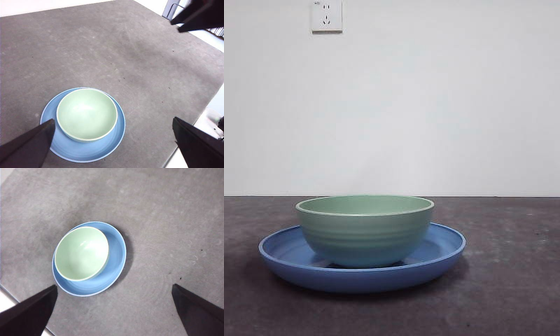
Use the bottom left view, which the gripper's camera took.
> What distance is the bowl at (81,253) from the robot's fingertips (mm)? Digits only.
313
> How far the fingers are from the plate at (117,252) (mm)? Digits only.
279
